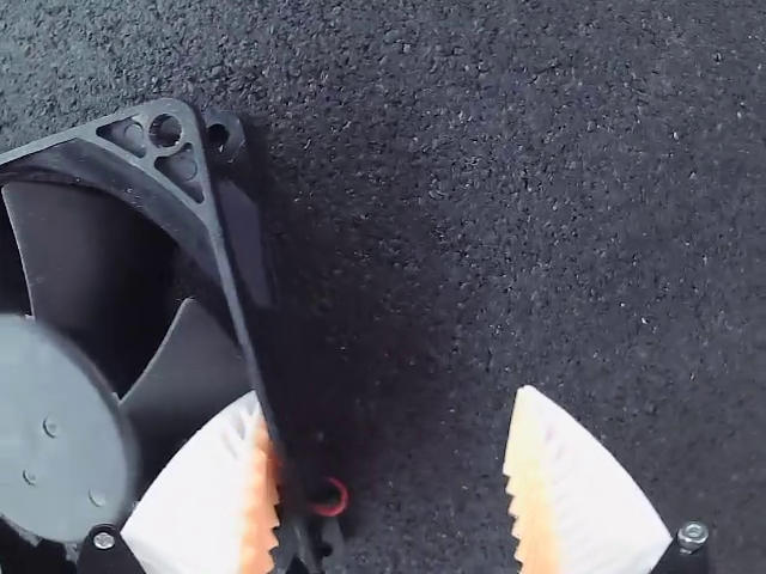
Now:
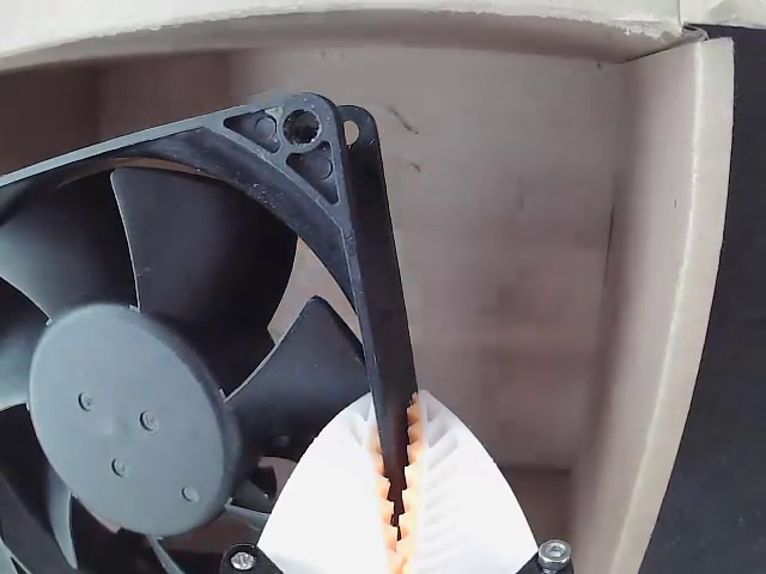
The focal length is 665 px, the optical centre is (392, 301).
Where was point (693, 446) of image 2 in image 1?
out of view
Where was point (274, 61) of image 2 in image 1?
out of view
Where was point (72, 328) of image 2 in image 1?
out of view
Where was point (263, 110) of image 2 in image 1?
moved
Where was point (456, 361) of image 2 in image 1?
out of view
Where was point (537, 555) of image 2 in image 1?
on the gripper
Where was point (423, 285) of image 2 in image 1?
out of view
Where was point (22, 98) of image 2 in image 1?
out of view
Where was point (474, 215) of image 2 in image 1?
out of view
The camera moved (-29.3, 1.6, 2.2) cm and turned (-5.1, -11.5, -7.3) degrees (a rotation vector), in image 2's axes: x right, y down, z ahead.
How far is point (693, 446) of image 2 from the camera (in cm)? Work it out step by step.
Same point in image 1: out of view, so can't triangulate
Depth by eye ≈ 17.9 cm
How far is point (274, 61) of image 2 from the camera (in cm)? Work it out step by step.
Same point in image 1: out of view, so can't triangulate
Depth by eye ≈ 17.5 cm
